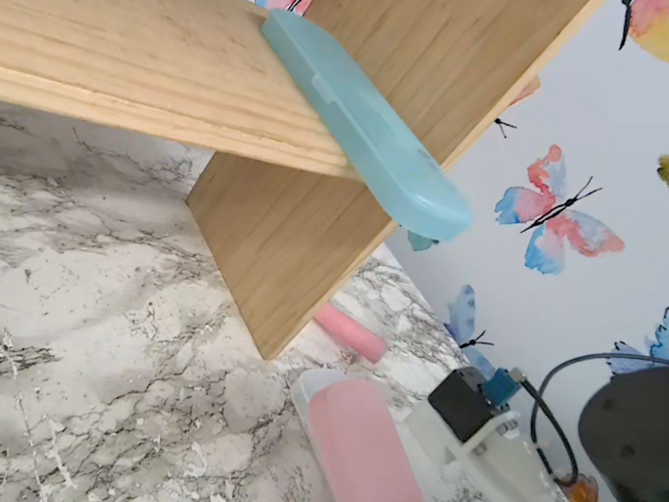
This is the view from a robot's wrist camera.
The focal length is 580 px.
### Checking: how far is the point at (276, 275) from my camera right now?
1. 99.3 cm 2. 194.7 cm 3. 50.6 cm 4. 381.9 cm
3. 50.6 cm

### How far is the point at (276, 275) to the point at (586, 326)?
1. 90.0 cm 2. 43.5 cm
2. 43.5 cm

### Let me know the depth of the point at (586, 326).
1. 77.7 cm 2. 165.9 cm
1. 77.7 cm

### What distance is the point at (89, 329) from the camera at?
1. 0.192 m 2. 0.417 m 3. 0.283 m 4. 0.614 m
2. 0.417 m

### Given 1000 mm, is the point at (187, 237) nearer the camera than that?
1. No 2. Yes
2. Yes

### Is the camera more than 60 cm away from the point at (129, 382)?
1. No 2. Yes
1. No

